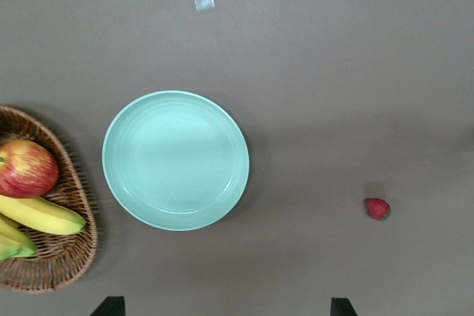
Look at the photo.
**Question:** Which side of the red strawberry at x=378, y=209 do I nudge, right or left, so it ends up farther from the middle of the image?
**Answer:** left

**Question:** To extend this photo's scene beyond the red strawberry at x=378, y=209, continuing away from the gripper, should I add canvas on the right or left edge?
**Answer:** right

